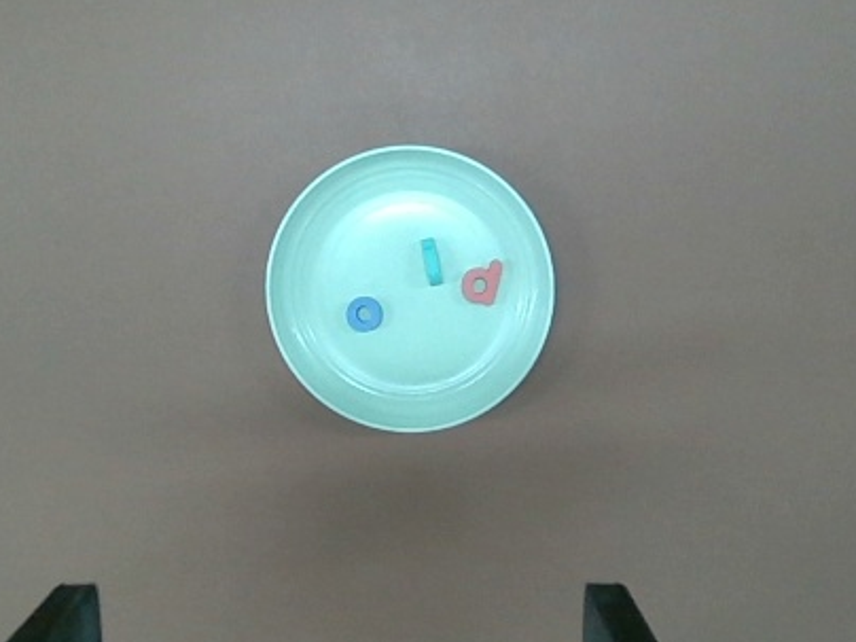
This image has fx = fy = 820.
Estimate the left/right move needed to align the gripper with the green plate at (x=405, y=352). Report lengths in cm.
1.6 centimeters to the right
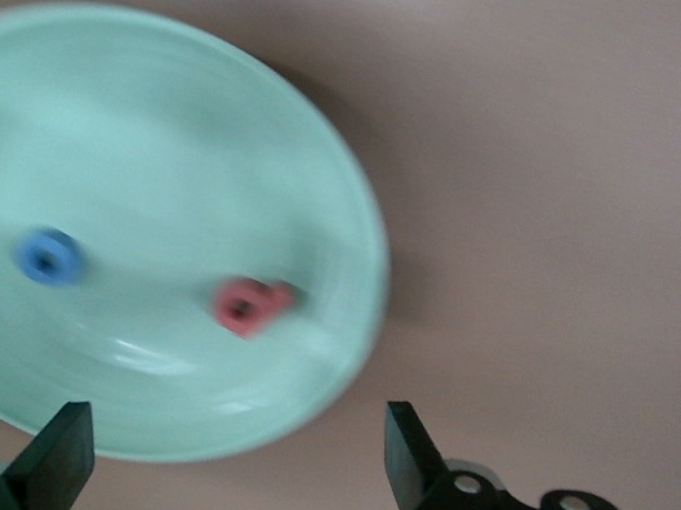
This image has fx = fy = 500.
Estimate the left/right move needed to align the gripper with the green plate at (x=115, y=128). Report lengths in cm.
4.8 centimeters to the left
